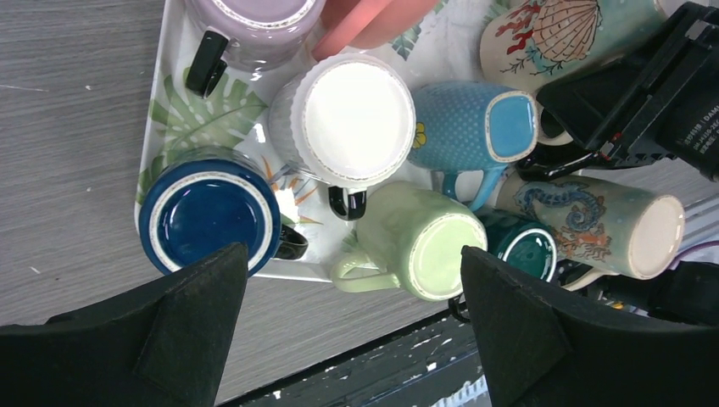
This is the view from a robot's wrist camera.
> Nudging the mug @ x=210, y=208 sideways with fingers on its right side in the camera's view: away from the gripper or toward the gripper?
Away from the gripper.
> In an image editor, if I drag the gripper horizontally until it overlaps the mug @ x=210, y=208, which direction, left or right, do I drag?
Left.
> From the camera's view, which way, left or right, would the handle @ x=208, y=67 need to slide to meet the gripper?
Right.
> If a vertical line through the gripper splits the frame and I delete the piece lacking the handle @ x=208, y=67, is it the right or left piece that gets deleted?
Right.
